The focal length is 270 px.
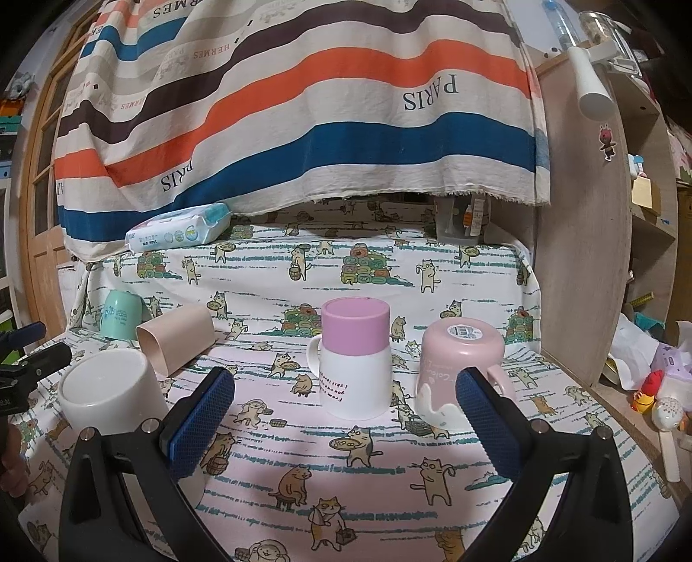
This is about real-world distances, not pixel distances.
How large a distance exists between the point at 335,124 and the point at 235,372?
36.1 cm

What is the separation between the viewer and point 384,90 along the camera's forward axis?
32.1 cm

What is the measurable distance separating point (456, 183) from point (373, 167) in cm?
12.0

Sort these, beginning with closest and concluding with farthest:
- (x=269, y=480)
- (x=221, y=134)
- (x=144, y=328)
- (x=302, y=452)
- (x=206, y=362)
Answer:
1. (x=269, y=480)
2. (x=302, y=452)
3. (x=144, y=328)
4. (x=206, y=362)
5. (x=221, y=134)

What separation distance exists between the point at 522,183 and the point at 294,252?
364mm

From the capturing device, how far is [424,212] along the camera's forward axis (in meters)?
0.528

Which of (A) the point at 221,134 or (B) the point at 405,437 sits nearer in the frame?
(B) the point at 405,437

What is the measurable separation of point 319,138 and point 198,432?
0.367 meters

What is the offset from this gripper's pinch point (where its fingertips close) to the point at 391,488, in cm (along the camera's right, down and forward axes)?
(3.3, 11.1, 2.9)

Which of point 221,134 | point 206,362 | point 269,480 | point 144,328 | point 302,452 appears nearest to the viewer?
point 269,480

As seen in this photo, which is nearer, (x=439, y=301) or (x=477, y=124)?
(x=477, y=124)

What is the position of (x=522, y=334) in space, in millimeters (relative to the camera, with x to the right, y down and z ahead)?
(319, 77, 398)

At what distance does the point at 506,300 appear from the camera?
15.89 inches

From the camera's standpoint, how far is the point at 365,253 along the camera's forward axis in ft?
1.294

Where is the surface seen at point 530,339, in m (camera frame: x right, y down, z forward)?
(0.327, 0.085, 0.384)

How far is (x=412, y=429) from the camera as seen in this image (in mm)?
223

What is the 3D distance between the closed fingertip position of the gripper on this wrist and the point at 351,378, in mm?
109

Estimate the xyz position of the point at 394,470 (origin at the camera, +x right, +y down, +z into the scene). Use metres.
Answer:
(0.039, 0.143, 0.175)

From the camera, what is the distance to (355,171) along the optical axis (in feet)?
1.122

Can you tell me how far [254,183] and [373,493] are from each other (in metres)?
0.465

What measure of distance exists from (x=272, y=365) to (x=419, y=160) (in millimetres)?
376

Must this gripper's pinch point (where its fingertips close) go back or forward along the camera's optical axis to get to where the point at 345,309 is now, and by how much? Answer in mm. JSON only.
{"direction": "forward", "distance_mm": 110}

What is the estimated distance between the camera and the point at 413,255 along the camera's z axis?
39.2 cm

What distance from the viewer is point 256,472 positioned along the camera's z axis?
0.168 m

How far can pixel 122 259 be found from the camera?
393 millimetres

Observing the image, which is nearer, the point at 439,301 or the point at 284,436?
the point at 284,436

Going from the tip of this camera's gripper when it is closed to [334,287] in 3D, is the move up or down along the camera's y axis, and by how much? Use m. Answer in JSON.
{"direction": "up", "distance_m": 0.044}
